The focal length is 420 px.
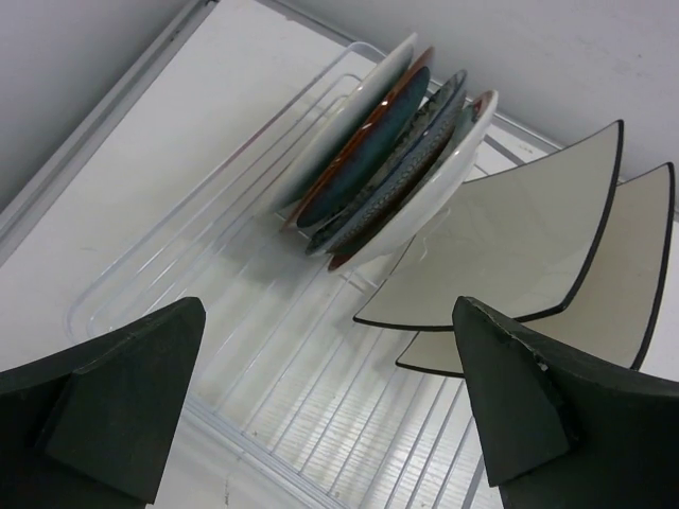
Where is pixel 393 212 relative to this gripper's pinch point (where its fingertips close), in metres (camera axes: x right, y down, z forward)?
(0.044, -0.052, 0.161)

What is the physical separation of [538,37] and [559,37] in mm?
28

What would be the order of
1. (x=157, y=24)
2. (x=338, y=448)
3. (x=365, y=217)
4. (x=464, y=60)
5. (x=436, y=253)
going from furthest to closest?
(x=464, y=60) → (x=157, y=24) → (x=436, y=253) → (x=338, y=448) → (x=365, y=217)

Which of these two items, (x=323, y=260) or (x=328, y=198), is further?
(x=323, y=260)

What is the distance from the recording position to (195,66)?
509 millimetres

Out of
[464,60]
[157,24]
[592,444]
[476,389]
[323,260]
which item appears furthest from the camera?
[464,60]

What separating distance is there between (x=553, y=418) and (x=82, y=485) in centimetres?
9.4

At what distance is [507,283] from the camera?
0.311 m

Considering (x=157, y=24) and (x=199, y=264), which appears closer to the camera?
(x=199, y=264)

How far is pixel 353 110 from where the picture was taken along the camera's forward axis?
12.12 inches

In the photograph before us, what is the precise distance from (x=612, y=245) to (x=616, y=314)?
0.228ft

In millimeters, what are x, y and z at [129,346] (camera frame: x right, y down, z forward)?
(-51, 21, 99)

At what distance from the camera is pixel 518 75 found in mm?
641

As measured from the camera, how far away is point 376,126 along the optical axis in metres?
0.305

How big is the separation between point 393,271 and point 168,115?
312 mm

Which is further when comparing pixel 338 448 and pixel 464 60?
pixel 464 60

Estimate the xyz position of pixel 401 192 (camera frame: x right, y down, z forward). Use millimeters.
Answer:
(43, -49, 300)

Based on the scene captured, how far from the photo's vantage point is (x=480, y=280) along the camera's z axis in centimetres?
33.8

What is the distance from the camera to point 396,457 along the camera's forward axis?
1.289 ft

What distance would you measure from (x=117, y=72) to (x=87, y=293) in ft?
1.028

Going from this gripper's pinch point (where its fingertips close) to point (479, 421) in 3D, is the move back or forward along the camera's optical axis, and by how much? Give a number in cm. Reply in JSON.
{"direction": "back", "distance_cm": 2.6}

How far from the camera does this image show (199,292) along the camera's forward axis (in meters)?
0.401

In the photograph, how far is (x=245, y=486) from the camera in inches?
13.71

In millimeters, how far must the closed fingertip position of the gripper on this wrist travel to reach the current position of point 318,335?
275

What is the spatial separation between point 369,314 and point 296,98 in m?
0.298

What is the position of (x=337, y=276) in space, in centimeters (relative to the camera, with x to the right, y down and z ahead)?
(-0.5, 1.7, 44.9)

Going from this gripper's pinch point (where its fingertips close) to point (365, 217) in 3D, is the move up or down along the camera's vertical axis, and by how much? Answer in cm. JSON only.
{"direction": "up", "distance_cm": 4.7}
